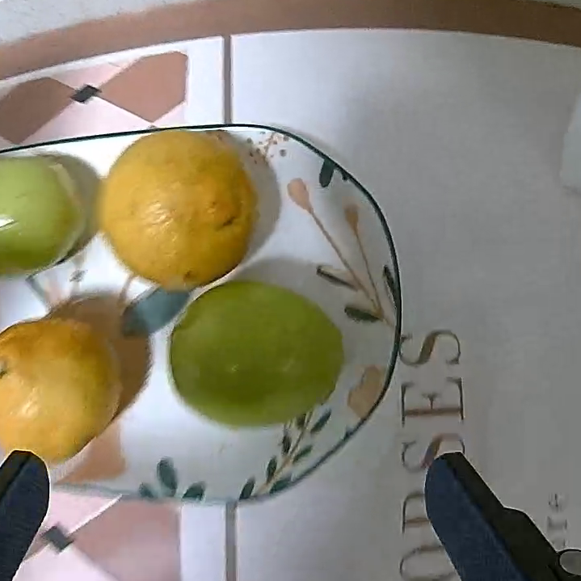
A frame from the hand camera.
(1) Let's figure out how wide the green apple located at (258,355) is. Report lengths in centimetres. Tell me briefly.
Solution: Approximately 5.9 cm.
(2) How far is the oval patterned plate located at (321,238) to the green apple located at (258,355)? Report lengths in centimetres. Tell me briefly.
Solution: roughly 7.2 cm
(3) Range to the green apple located at (258,355)? Report lengths in centimetres. Answer in a sentence.
Solution: It's 15.8 cm away.
